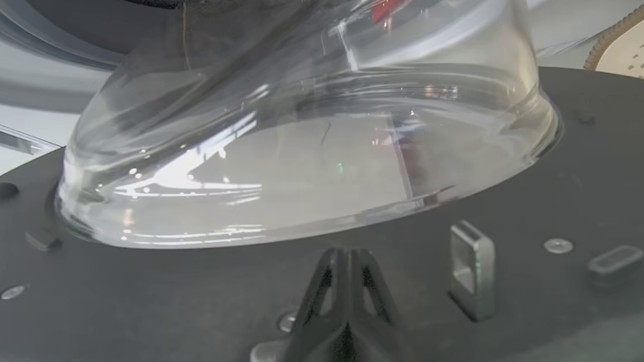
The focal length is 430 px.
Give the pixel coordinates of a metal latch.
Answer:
(472,267)

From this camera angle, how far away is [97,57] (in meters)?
0.283

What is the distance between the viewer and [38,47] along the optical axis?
0.841 ft

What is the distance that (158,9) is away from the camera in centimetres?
32.0

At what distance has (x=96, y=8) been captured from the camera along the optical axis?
283 millimetres

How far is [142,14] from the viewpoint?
310 millimetres

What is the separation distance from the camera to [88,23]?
0.912 ft
